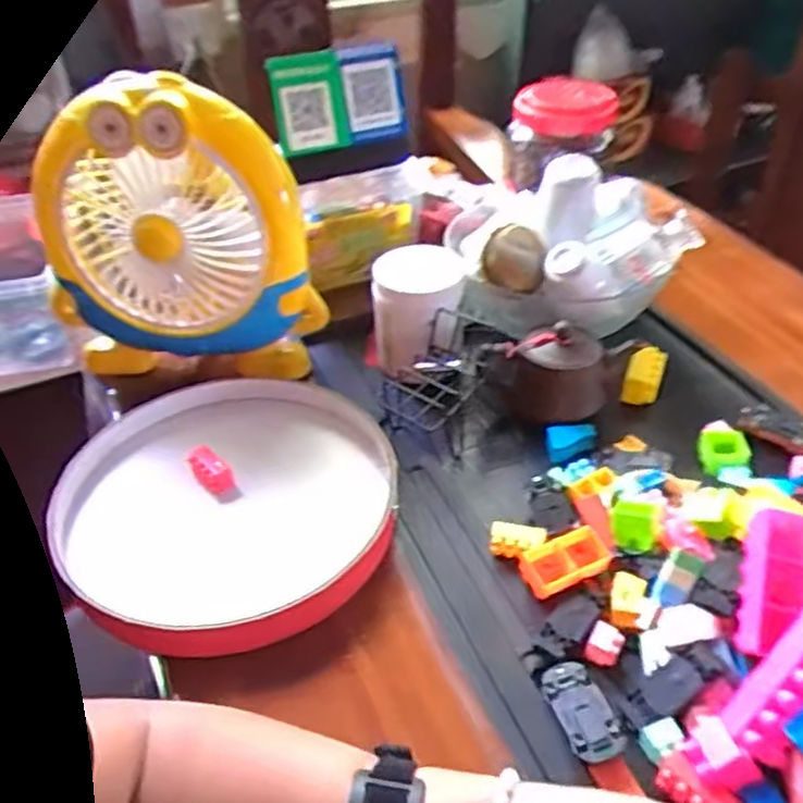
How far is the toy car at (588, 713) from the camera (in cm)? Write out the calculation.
Edge pixels: (557, 663), (609, 761)
Real size: about 7.0 cm
Size in the image = sqrt((609 - 557)^2 + (761 - 663)^2) = 111 px
Focal length: about 730 px
Distance from the camera = focal length * real size / size in the image = 730 * 7.0 / 111 = 46.0 cm
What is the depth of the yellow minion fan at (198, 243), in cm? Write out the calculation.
Edge pixels: (146, 72), (146, 373)
Real size: about 27.2 cm
Size in the image = 373 - 72 = 301 px
Distance from the camera = focal length * real size / size in the image = 730 * 27.2 / 301 = 66.0 cm
